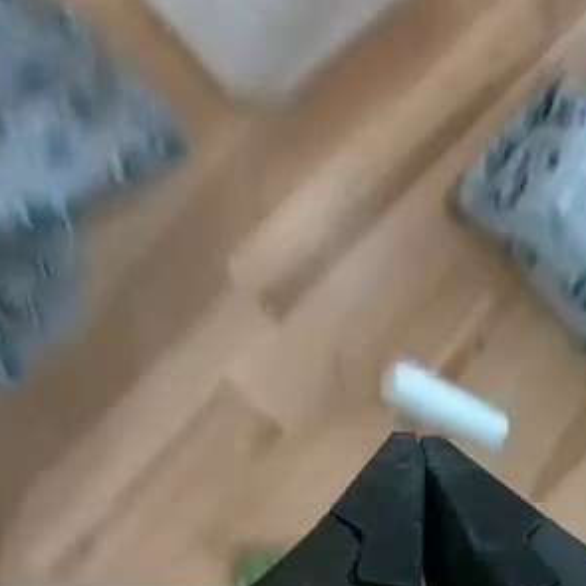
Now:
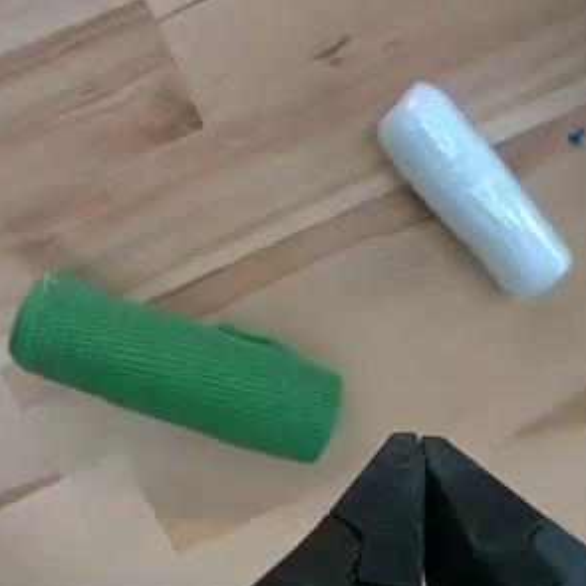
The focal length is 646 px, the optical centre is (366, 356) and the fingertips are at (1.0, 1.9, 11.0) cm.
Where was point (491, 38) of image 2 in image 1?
[415, 312]
